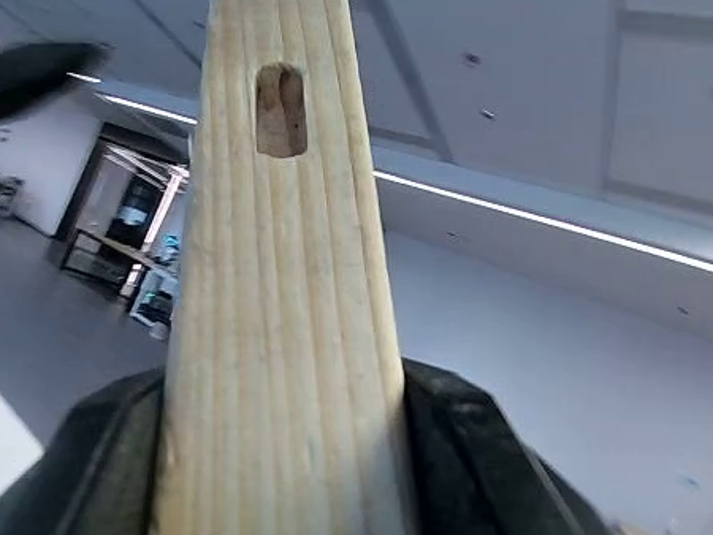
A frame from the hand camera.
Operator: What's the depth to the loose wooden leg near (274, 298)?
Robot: Approx. 0.085 meters
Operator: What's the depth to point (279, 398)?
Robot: Approx. 0.077 meters
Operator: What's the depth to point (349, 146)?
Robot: Approx. 0.105 meters
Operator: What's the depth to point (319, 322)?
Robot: Approx. 0.084 meters
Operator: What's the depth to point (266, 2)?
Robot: Approx. 0.122 meters
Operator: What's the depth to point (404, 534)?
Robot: Approx. 0.067 meters
